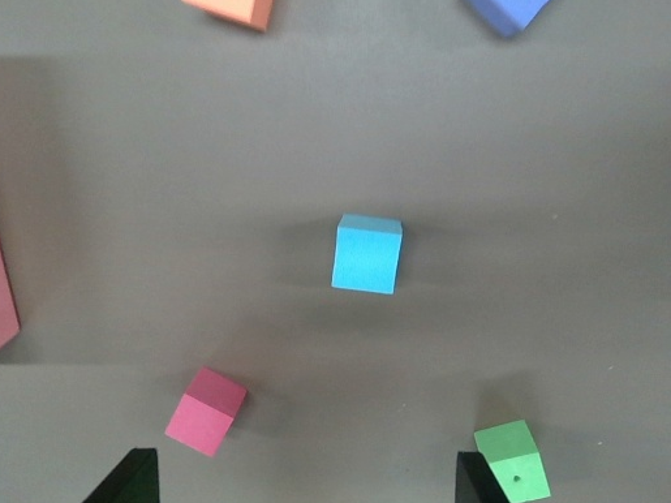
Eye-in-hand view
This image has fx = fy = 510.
Query: If we only count the gripper's forward direction, how far is the blue block at x=368, y=246 from the fingertips (cm)? Leave out the unit.
Result: 29.9
Query: What's the forward offset of the green cube from the fingertips along the tool axis (cm)? Leave out the unit.
Result: 37.2
Query: Determine the lateral and vertical displacement of the end effector required to align it with the blue block at x=368, y=246 in the tool frame. Answer in cm. Leave out the unit. Count right and down as positive.
Result: [+3.4, -5.8]
Query: Does reaching the green cube mean moving the hand left or right?
Result: right
